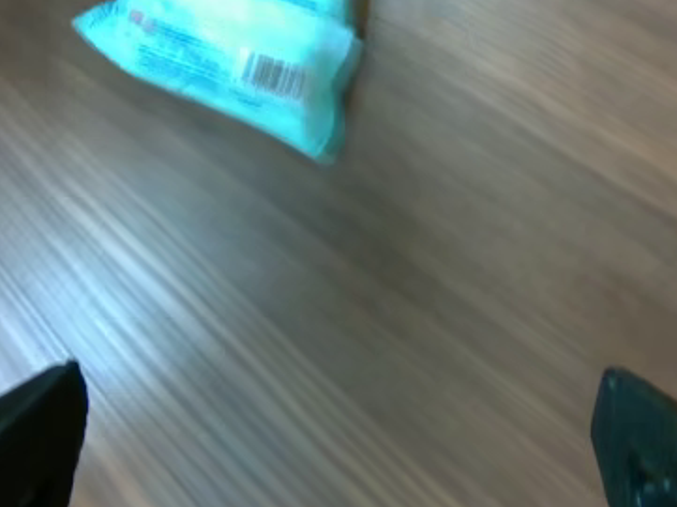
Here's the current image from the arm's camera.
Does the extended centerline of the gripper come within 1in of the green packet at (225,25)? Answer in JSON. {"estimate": false}
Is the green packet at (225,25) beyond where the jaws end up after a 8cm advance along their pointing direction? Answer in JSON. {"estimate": true}
